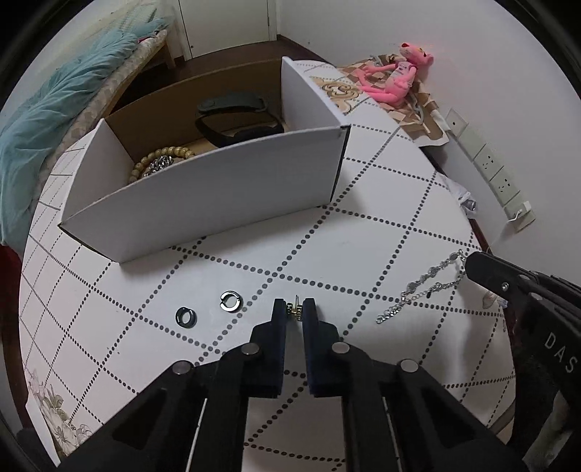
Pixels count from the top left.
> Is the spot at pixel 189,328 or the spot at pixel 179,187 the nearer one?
the spot at pixel 179,187
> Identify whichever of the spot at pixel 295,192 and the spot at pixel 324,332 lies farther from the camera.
the spot at pixel 295,192
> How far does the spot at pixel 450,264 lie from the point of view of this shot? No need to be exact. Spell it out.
fourteen centimetres
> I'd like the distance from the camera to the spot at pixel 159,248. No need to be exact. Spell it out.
fifteen centimetres
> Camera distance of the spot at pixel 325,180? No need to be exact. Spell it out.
thirteen centimetres
